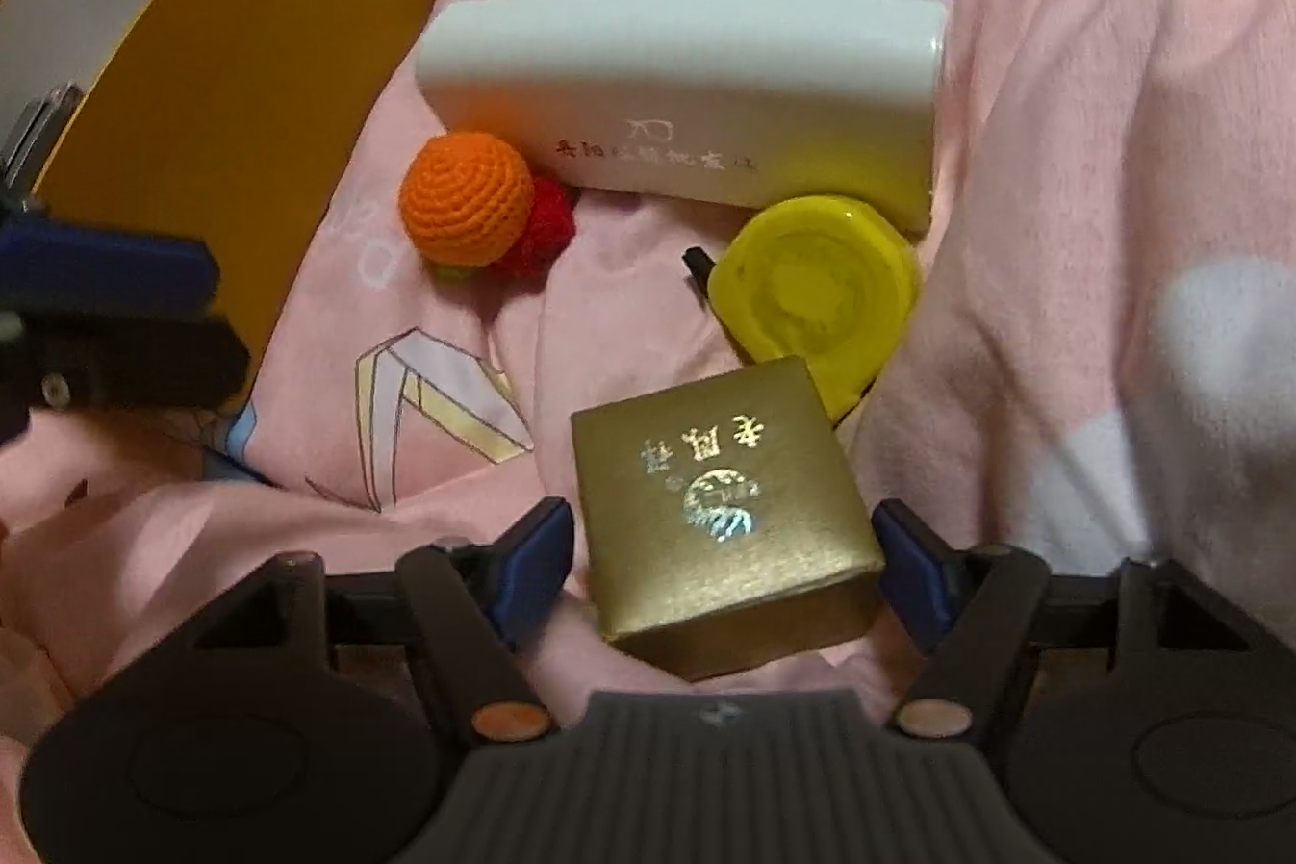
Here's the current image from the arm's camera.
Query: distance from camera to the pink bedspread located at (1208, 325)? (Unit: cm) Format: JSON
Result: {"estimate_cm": 8.6}
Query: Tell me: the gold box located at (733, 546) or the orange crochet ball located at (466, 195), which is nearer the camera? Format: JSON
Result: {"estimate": "gold box"}
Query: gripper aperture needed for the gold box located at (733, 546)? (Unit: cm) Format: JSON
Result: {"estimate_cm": 5.1}
